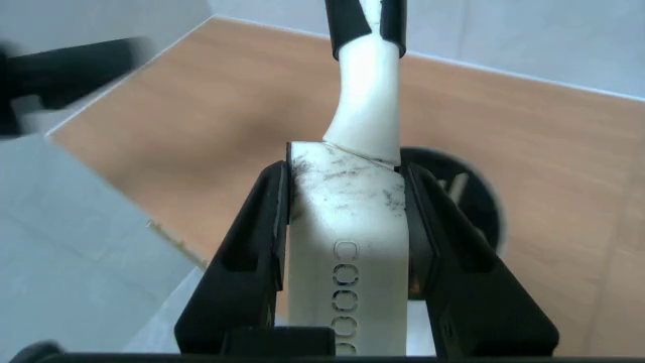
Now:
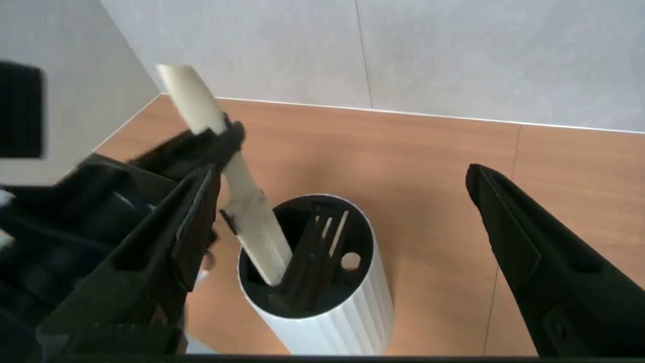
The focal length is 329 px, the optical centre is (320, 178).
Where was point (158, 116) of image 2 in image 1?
[214, 41]
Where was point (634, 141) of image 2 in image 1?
out of view
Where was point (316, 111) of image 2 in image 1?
hidden
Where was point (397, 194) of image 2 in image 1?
[480, 163]
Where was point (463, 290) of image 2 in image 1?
[555, 287]
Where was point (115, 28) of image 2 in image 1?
out of view
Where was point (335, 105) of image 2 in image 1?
[412, 51]
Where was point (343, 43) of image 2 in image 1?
out of view
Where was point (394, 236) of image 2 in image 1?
hidden
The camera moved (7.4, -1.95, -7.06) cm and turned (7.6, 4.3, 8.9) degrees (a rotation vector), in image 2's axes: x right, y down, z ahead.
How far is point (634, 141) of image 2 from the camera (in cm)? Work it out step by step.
Same point in image 1: out of view, so can't triangulate
Estimated depth ≈ 56.7 cm
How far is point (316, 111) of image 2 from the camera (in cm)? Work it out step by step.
Same point in image 1: hidden, so can't triangulate
Estimated depth ≈ 88.6 cm
